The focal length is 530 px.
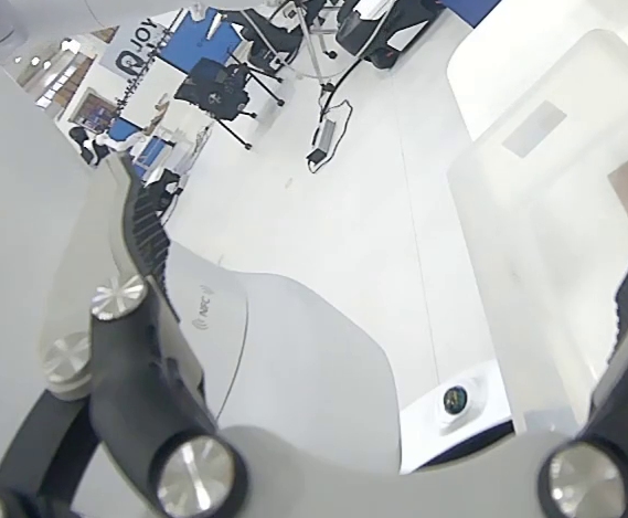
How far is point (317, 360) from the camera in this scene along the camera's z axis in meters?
0.457

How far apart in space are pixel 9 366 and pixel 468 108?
54.6cm

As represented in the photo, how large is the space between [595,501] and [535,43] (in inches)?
25.53

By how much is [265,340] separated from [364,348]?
5.09 inches

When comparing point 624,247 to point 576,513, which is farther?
point 624,247

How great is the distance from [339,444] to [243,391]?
0.294ft

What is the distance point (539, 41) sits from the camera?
1.909 feet

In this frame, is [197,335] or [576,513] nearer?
[576,513]

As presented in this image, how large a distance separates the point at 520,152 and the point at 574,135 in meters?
0.058

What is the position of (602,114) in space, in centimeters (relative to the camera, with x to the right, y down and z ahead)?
(27.9, -13.3, 46.1)

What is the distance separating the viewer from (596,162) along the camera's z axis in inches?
17.90

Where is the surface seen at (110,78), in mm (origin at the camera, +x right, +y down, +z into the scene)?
(-1730, -1526, 4501)

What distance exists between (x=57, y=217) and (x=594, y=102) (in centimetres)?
45.3

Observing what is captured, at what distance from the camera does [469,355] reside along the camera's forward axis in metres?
1.435

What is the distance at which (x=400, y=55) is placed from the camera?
257.4 cm

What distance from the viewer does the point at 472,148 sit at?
480 mm

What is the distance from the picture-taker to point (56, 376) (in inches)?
3.51

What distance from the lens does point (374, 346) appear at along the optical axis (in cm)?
55.2

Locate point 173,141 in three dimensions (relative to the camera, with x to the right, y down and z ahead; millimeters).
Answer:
(-1142, -975, 4475)

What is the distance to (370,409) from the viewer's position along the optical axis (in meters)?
0.472
